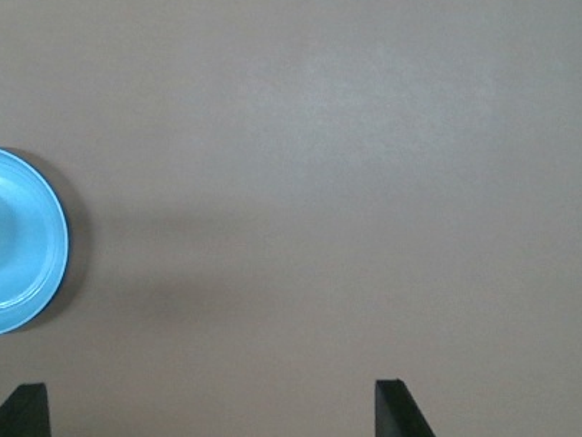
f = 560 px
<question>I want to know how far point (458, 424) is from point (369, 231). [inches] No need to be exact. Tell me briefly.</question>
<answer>The distance of point (458, 424) from point (369, 231) is about 9 inches.</answer>
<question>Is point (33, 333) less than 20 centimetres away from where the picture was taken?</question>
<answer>Nope</answer>
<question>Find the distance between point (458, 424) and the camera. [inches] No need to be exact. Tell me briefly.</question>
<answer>Point (458, 424) appears at a camera distance of 24 inches.</answer>
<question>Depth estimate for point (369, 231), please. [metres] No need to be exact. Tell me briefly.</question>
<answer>Measured from the camera, point (369, 231) is 0.58 metres away.</answer>
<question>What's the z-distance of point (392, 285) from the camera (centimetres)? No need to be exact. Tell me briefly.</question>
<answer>From the lens, point (392, 285) is about 59 centimetres away.</answer>
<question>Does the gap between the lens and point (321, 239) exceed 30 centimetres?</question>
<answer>Yep</answer>
